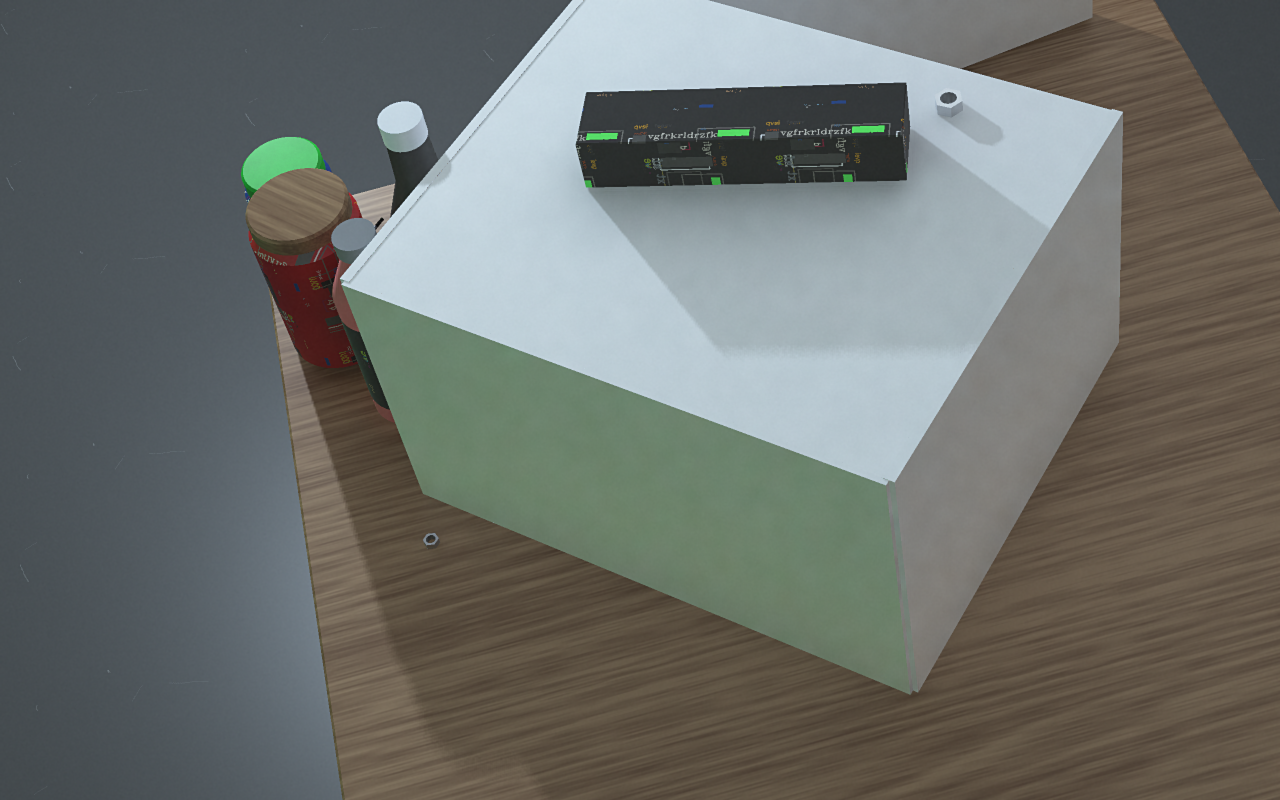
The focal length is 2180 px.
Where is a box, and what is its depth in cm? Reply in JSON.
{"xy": [745, 135], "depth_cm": 132.2}
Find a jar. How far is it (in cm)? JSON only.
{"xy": [303, 257], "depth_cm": 151.2}
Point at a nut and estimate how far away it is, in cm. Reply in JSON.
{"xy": [950, 107], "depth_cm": 135.3}
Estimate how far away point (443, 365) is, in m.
1.359
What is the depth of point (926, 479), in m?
1.235
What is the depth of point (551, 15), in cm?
285.9
